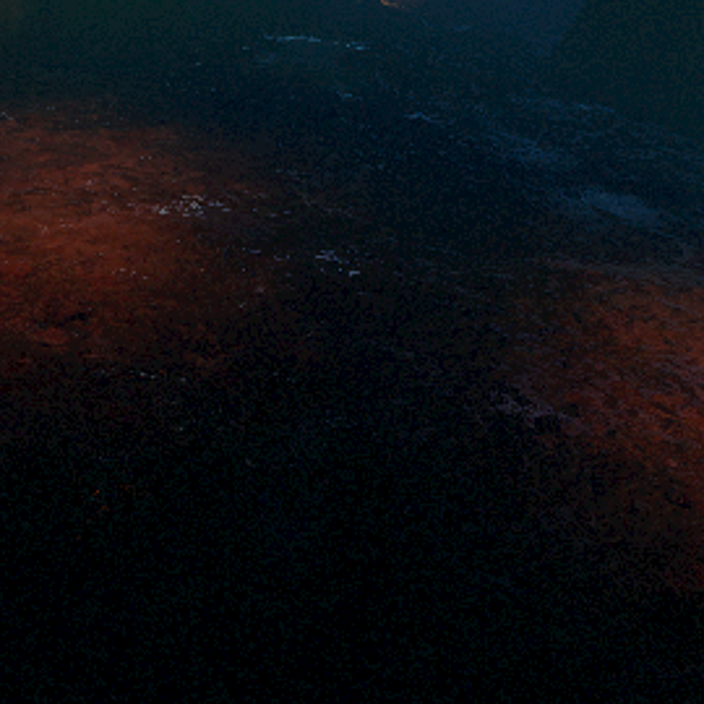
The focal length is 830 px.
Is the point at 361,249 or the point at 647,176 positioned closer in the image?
the point at 361,249

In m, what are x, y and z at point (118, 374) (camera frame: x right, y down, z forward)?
(-1.61, 0.16, 5.55)

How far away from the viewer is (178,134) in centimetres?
970

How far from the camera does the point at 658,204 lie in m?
10.8

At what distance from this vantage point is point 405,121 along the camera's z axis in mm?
11636

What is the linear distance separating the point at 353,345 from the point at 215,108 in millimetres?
5925

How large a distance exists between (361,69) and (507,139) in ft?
9.38

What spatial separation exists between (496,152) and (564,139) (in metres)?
1.67

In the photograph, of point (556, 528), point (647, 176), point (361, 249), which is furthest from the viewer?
point (647, 176)

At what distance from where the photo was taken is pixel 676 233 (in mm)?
10133

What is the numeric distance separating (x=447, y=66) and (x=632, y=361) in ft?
30.0

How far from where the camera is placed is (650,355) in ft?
23.7

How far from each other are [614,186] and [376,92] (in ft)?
12.1

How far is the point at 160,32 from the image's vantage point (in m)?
13.0

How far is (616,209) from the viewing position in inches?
404

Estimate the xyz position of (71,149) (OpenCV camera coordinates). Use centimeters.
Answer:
(-296, -205, 881)

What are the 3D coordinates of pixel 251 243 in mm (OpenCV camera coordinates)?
(-946, -910, 7614)

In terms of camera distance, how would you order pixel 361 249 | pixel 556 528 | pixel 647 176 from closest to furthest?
pixel 556 528
pixel 361 249
pixel 647 176

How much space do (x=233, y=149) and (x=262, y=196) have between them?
1.28m

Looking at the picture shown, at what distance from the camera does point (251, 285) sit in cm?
691

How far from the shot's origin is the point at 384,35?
16512 millimetres

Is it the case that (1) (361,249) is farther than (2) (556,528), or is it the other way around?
(1) (361,249)
